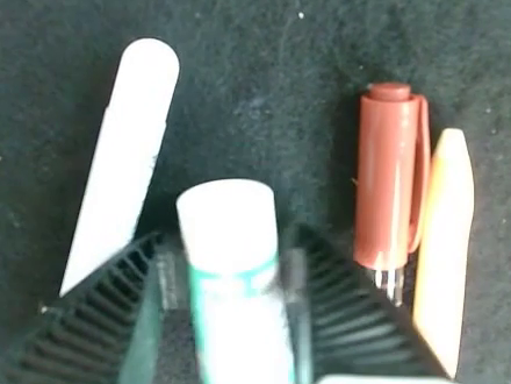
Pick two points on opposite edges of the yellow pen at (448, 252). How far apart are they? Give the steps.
True span ≈ 1.2 cm
Endpoints: (419, 249), (467, 254)
Span in pixels = √((467 − 419)² + (254 − 249)²) = 48 px
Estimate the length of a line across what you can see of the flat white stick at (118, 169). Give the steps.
True span ≈ 1.3 cm
Endpoints: (92, 163), (151, 177)
Span in pixels = √((151 − 92)² + (177 − 163)²) = 61 px
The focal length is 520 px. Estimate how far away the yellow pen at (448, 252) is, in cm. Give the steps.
Distance from the camera = focal length × true span ÷ span in pixels = 520 × 1.2 ÷ 48 = 13.0 cm
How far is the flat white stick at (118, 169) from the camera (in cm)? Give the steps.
Distance from the camera = focal length × true span ÷ span in pixels = 520 × 1.3 ÷ 61 = 11.1 cm
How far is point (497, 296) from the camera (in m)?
0.145
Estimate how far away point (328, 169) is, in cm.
12.7
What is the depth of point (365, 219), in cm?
12.4
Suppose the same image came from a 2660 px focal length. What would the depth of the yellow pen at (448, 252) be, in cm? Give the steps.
Distance from the camera = focal length × true span ÷ span in pixels = 2660 × 1.2 ÷ 48 = 66.5 cm
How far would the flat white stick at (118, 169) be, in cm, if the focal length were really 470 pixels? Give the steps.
Distance from the camera = focal length × true span ÷ span in pixels = 470 × 1.3 ÷ 61 = 10.0 cm
